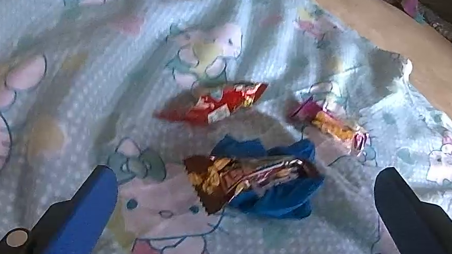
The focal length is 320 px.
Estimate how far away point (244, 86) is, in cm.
27.2
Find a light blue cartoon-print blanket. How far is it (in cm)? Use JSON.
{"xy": [3, 55], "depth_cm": 18.1}
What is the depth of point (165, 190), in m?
0.18
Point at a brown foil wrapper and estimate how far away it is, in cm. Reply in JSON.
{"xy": [219, 178], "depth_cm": 16.3}
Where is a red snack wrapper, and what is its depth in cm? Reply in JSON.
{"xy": [207, 107], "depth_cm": 23.1}
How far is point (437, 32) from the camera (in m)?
1.20
